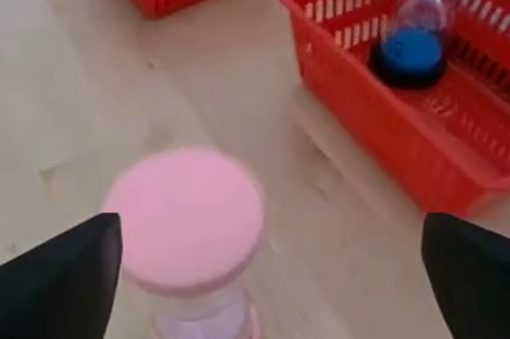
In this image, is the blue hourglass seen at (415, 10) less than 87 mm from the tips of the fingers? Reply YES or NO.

NO.

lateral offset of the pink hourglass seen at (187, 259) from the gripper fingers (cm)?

2.0 to the left

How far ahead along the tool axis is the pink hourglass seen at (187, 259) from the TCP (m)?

0.013

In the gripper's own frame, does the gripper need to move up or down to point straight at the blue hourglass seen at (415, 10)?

up

